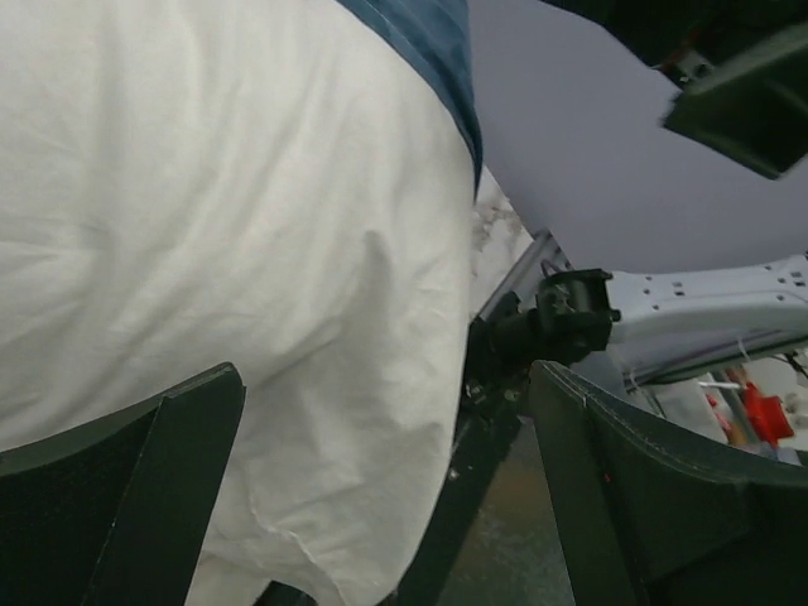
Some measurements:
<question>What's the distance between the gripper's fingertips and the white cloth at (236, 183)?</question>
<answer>0.07 m</answer>
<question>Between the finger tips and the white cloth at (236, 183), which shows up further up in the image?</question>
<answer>the white cloth at (236, 183)</answer>
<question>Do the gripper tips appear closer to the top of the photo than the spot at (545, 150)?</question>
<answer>no</answer>
